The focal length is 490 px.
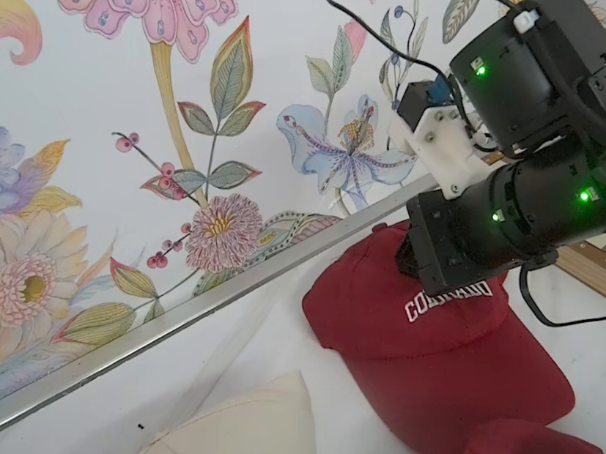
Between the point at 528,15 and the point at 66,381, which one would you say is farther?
the point at 66,381

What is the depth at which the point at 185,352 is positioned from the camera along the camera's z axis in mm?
439

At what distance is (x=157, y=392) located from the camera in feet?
1.34

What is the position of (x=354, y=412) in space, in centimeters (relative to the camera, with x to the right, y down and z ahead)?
(4.1, 13.9, 39.3)

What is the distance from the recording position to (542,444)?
288 millimetres

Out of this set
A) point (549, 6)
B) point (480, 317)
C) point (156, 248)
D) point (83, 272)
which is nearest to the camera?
point (549, 6)

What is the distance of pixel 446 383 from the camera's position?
379 millimetres

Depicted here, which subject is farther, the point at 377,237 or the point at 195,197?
the point at 195,197

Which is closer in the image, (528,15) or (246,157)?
(528,15)

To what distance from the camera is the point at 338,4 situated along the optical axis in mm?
467

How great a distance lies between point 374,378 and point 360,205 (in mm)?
258

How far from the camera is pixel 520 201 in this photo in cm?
28.7

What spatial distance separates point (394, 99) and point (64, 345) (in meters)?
0.43

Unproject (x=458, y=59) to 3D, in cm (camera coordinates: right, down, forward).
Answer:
(8.6, -8.7, 27.3)

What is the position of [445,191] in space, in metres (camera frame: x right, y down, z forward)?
(0.100, -0.023, 0.349)

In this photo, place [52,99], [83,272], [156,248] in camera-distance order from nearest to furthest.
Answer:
[52,99] < [83,272] < [156,248]

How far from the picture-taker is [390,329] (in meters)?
0.39

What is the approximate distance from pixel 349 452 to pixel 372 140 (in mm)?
343

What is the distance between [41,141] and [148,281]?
0.16 meters

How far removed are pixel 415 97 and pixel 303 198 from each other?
0.714ft

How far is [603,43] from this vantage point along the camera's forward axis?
0.822 ft

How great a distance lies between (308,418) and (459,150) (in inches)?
7.99

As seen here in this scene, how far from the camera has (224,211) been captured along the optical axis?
50.1 cm
